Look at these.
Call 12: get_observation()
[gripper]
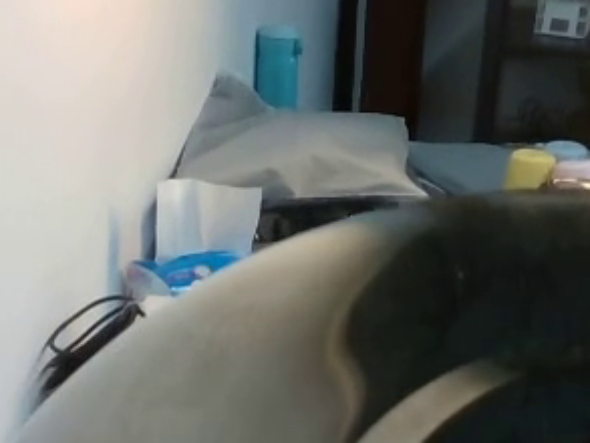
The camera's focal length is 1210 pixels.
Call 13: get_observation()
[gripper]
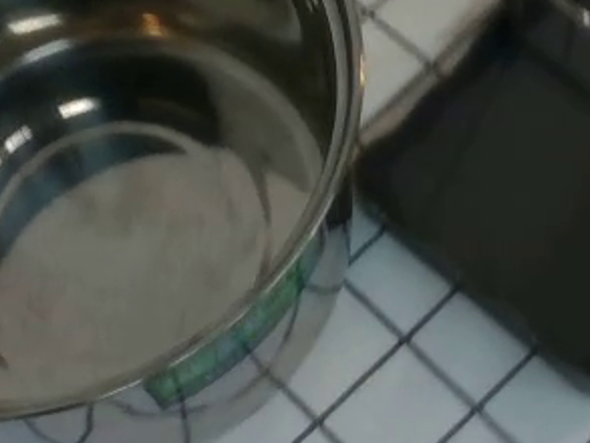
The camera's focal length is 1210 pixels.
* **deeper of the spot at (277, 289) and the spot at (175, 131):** the spot at (175, 131)
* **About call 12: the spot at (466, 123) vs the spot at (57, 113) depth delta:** 2.35 m
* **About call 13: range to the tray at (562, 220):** 0.51 m
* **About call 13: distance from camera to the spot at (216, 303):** 0.52 m
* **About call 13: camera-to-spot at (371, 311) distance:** 0.51 m
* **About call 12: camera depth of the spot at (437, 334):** 0.20 m
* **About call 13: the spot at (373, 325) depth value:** 0.50 m
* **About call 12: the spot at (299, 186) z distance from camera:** 1.63 m
